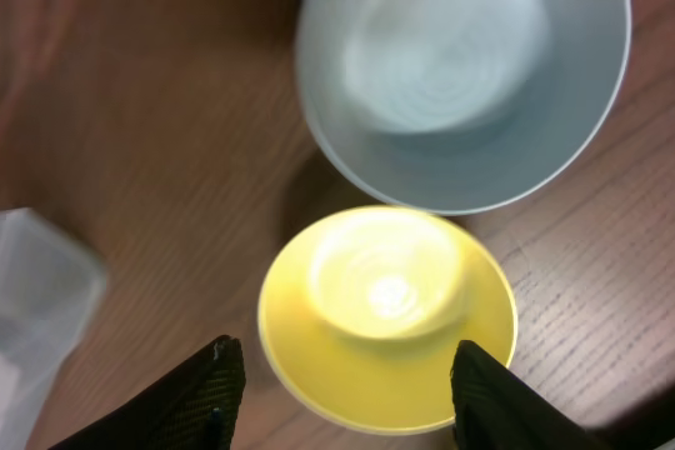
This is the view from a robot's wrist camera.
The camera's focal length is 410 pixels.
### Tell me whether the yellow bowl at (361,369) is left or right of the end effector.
Right for the yellow bowl at (361,369).

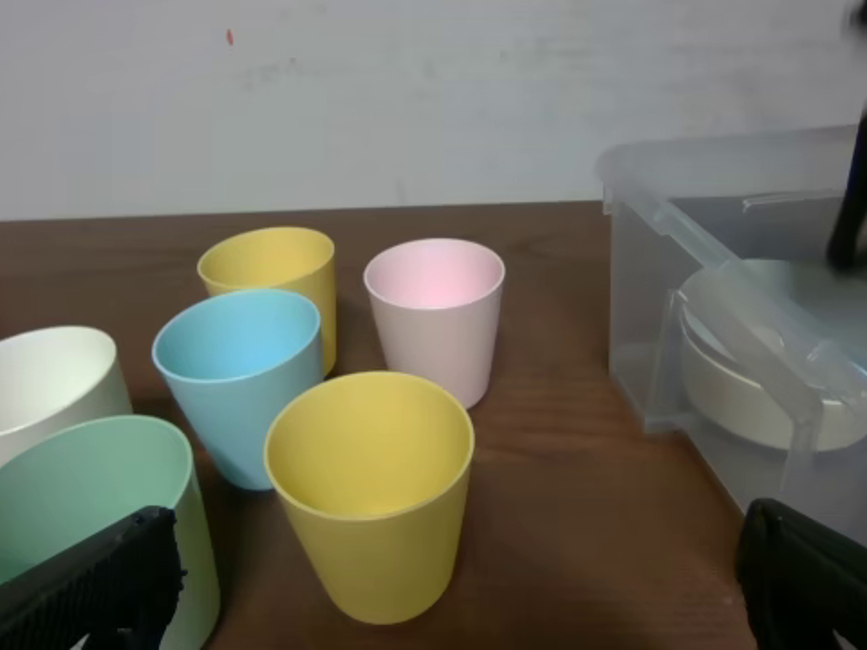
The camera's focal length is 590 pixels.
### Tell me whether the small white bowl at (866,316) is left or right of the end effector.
Right for the small white bowl at (866,316).

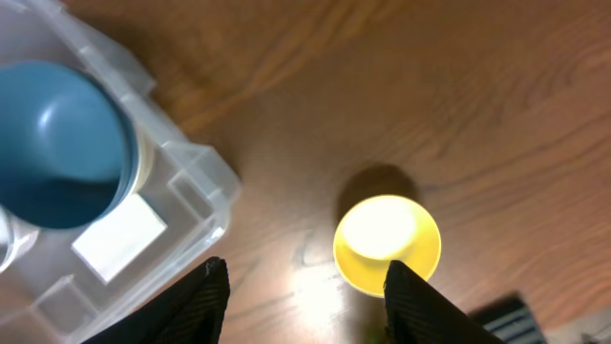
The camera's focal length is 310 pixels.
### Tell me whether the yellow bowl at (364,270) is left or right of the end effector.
Right for the yellow bowl at (364,270).

